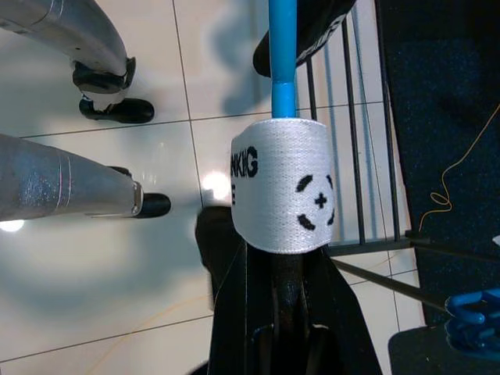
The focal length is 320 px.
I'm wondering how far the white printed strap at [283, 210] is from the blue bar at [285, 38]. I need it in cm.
4.9 centimetres.

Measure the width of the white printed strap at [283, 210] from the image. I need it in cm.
2.6 centimetres.

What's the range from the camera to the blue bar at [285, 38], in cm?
8.8 centimetres.

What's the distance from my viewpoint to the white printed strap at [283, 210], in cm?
7.3 centimetres.

